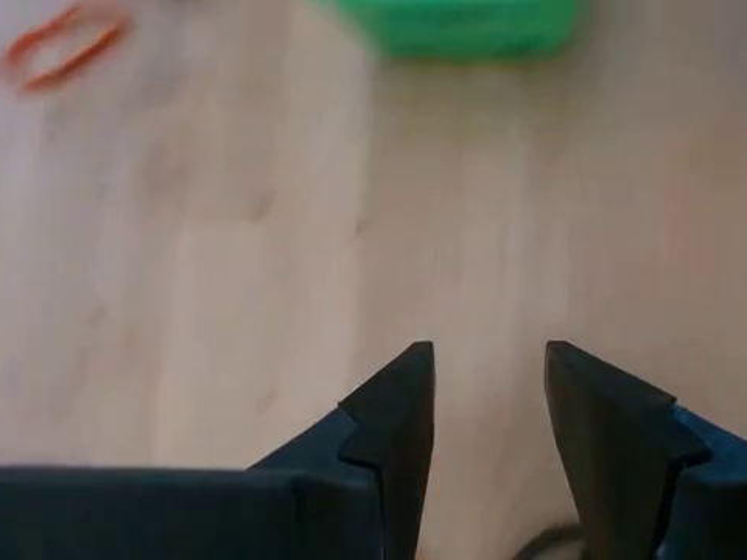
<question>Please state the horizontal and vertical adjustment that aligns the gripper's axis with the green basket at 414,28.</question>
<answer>left 0.024m, then up 0.086m</answer>
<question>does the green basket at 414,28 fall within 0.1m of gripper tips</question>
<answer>nope</answer>
